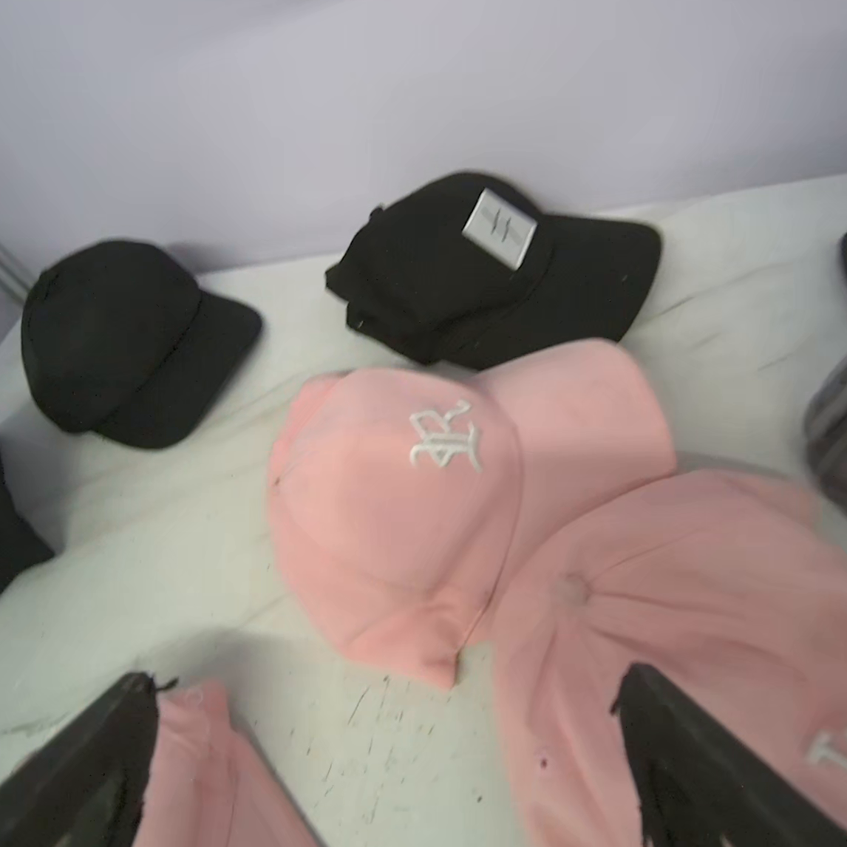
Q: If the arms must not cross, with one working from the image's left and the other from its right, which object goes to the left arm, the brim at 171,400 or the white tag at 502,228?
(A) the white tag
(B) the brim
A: B
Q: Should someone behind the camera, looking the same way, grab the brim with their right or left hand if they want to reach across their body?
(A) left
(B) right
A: B
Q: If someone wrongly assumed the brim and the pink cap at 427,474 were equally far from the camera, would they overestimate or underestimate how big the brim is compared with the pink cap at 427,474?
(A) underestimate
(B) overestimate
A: A
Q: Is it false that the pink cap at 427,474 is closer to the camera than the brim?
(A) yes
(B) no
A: B
